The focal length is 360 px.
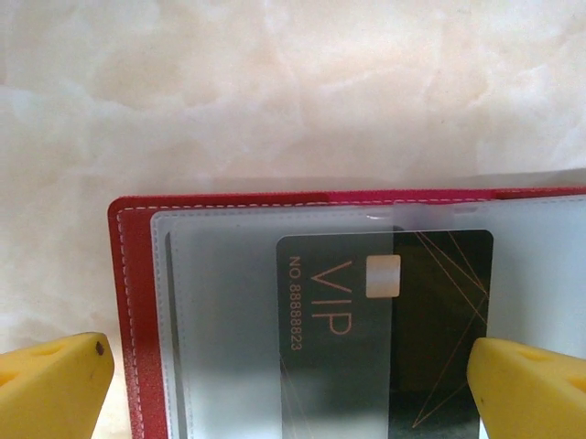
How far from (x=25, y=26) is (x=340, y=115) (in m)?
0.087

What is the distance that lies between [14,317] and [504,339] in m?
0.142

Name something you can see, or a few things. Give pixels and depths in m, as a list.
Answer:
- red card holder (135, 301): 0.099 m
- black credit card (366, 328): 0.095 m

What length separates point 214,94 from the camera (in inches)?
3.77

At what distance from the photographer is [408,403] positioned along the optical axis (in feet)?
0.320

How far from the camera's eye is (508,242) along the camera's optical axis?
0.308 feet

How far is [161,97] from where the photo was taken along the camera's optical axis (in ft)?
0.316

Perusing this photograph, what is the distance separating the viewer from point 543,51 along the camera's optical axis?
90mm

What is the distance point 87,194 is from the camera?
0.101 meters

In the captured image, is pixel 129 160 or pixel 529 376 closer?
pixel 529 376

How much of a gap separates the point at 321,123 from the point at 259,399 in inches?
3.07

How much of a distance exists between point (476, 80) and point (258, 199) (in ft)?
0.211

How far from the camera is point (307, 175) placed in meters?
0.098

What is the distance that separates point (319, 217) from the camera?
9.3cm

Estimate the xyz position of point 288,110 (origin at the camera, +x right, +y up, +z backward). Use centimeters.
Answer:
(0.1, 3.0, -9.5)

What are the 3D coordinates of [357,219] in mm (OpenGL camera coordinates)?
(18, 1, -93)

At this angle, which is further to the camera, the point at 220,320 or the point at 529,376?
the point at 220,320

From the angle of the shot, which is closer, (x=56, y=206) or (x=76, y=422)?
(x=76, y=422)
